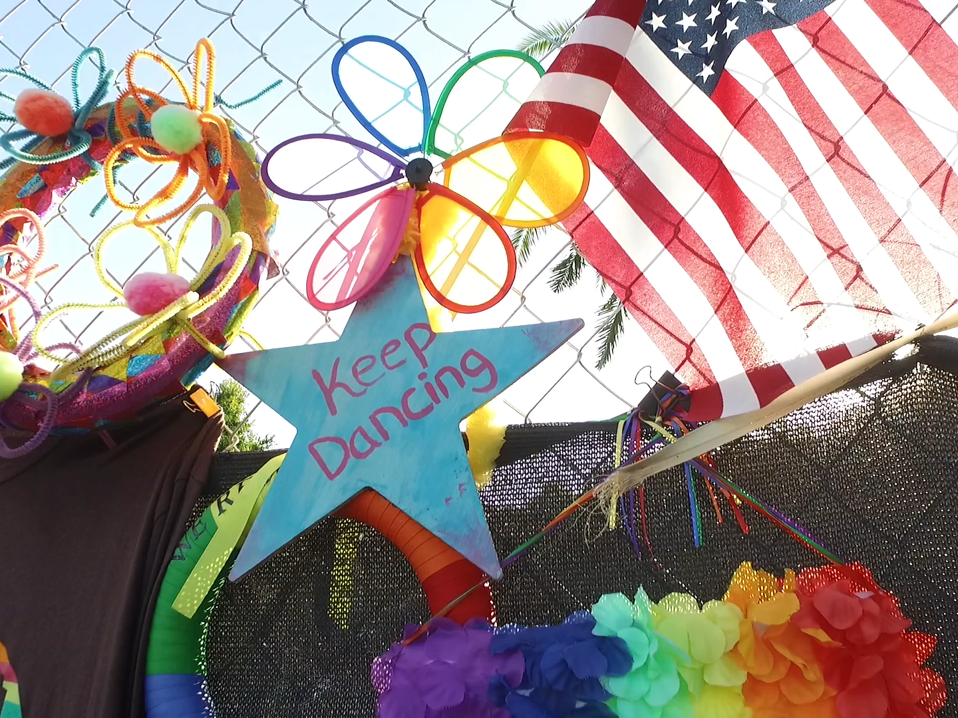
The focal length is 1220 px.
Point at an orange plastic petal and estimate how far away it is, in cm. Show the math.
Position in the image: (521, 177)
Edge pixels: (445, 175), (588, 179)
Span in pixels = sqrt((588 - 445)**2 + (179 - 175)**2) = 143 px
Real span ~ 9.3 cm
Distance from the camera = focal length * real span / span in pixels = 1220 * 9.3 / 143 = 79.3 cm
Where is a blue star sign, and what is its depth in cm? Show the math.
Position in the image: (386, 418)
Edge pixels: (230, 574), (583, 321)
Span in pixels = sqrt((583 - 230)**2 + (574 - 321)**2) = 434 px
Real span ~ 28.1 cm
Distance from the camera = focal length * real span / span in pixels = 1220 * 28.1 / 434 = 79.0 cm
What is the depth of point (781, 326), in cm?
78.0
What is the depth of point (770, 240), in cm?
78.8
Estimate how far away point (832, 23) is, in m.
0.786
